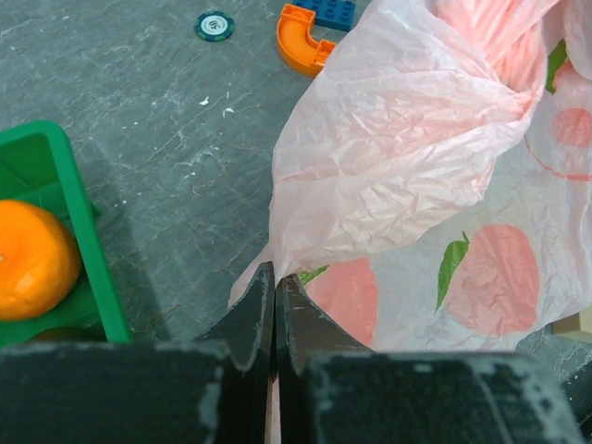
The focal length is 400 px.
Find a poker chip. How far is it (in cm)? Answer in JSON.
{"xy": [214, 27], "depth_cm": 40.0}
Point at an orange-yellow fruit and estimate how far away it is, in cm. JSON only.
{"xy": [6, 258], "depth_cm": 25.0}
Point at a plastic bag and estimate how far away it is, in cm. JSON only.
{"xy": [459, 268], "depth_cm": 22.2}
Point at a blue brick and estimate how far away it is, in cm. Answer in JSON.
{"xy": [339, 18], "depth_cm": 40.5}
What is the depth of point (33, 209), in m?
0.268
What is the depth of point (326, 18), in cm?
40.4
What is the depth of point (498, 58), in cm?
14.4
